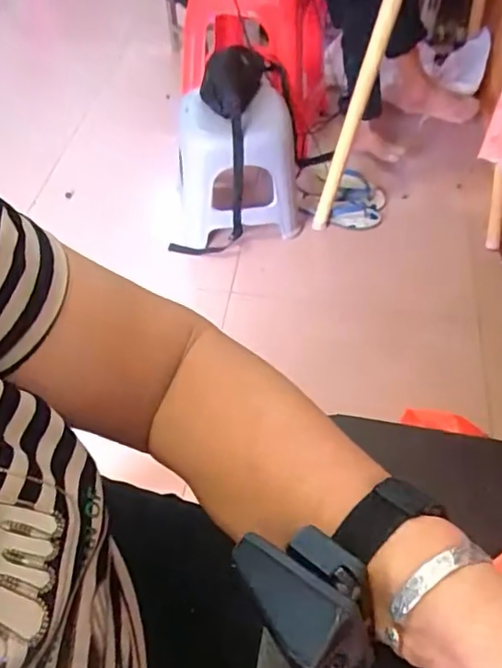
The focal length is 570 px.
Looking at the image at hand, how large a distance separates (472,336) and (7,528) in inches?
54.66

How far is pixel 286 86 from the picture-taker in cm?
159.9

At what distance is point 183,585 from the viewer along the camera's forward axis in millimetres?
460

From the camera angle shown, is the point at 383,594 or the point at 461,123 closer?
the point at 383,594

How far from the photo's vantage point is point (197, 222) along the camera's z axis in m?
1.509

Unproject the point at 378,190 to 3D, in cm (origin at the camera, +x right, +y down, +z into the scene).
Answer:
(38.9, -43.7, 172.6)

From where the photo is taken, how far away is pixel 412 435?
1.202ft

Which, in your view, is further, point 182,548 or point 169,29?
point 169,29

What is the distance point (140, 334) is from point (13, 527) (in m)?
0.137

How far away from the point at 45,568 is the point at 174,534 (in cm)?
24.5

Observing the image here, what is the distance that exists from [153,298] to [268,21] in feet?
4.460

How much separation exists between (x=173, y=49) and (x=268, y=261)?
1143mm

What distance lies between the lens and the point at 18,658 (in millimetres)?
225

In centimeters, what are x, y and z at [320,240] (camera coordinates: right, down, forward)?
(19.6, -26.2, 159.8)

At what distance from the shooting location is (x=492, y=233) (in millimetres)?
1519

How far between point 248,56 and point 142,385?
1.324m

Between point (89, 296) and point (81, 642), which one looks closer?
point (81, 642)

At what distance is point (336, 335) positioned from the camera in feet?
5.290

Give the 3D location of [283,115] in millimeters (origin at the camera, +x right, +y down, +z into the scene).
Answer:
(89, -590, 1538)

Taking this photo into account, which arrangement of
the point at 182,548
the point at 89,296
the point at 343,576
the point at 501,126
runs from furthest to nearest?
1. the point at 501,126
2. the point at 182,548
3. the point at 89,296
4. the point at 343,576

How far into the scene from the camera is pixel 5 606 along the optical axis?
22.9 cm

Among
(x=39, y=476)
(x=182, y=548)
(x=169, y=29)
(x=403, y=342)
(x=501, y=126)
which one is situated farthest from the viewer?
(x=169, y=29)

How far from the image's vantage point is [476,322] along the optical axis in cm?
146.1
